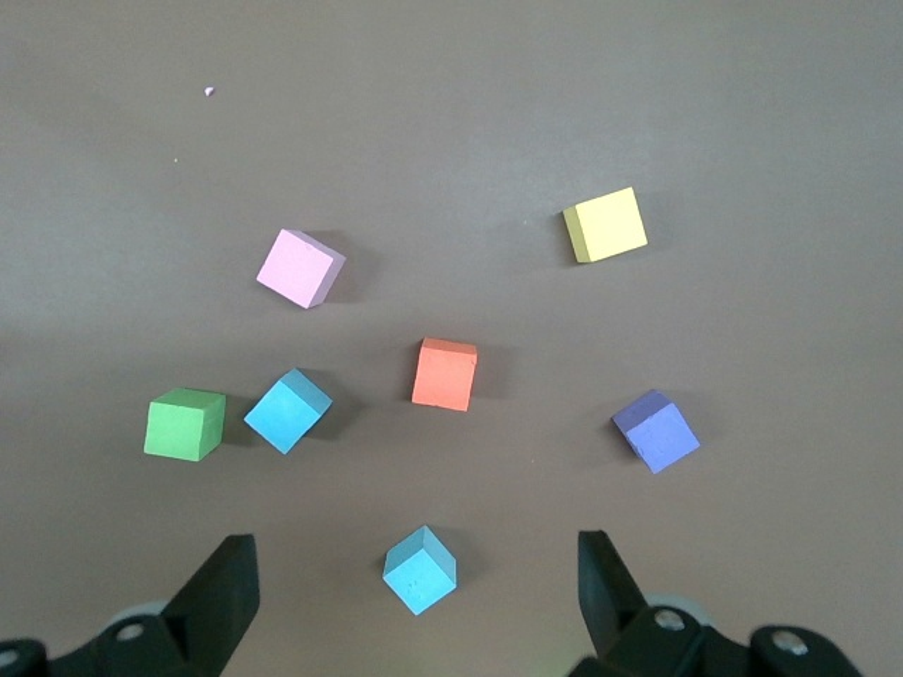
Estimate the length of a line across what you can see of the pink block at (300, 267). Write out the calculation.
Actual size ≈ 6.3 cm
Edges: (285, 295), (315, 241)
Size in the image = √((315 − 285)² + (295 − 241)²) = 62 px
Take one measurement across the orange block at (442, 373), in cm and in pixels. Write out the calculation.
Actual size ≈ 5.6 cm
Edges: (418, 369), (471, 378)
Size in the image = √((471 − 418)² + (378 − 369)²) = 54 px
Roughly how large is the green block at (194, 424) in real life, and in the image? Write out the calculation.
Actual size ≈ 7.6 cm
Edges: (149, 419), (221, 428)
Size in the image = √((221 − 149)² + (428 − 419)²) = 73 px
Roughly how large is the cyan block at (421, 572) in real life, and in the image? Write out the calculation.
Actual size ≈ 7.9 cm
Edges: (398, 543), (441, 597)
Size in the image = √((441 − 398)² + (597 − 543)²) = 69 px
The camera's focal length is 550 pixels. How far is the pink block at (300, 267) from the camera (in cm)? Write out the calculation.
Depth = focal length × actual size ÷ size in the image = 550 × 6.3 ÷ 62 = 55.9 cm
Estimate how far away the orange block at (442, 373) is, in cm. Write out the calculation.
Depth = focal length × actual size ÷ size in the image = 550 × 5.6 ÷ 54 = 57.0 cm
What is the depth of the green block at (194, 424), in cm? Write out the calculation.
Depth = focal length × actual size ÷ size in the image = 550 × 7.6 ÷ 73 = 57.3 cm
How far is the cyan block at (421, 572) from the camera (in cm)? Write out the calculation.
Depth = focal length × actual size ÷ size in the image = 550 × 7.9 ÷ 69 = 63.0 cm
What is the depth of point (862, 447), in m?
0.643
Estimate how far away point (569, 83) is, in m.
0.580
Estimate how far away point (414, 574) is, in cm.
61.8
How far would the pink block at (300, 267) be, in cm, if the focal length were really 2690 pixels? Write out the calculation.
Depth = focal length × actual size ÷ size in the image = 2690 × 6.3 ÷ 62 = 273.3 cm
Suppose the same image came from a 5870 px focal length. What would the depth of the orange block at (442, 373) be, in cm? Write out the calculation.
Depth = focal length × actual size ÷ size in the image = 5870 × 5.6 ÷ 54 = 608.7 cm
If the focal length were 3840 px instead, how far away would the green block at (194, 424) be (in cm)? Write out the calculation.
Depth = focal length × actual size ÷ size in the image = 3840 × 7.6 ÷ 73 = 399.8 cm
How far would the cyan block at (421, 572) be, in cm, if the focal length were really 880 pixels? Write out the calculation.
Depth = focal length × actual size ÷ size in the image = 880 × 7.9 ÷ 69 = 100.8 cm
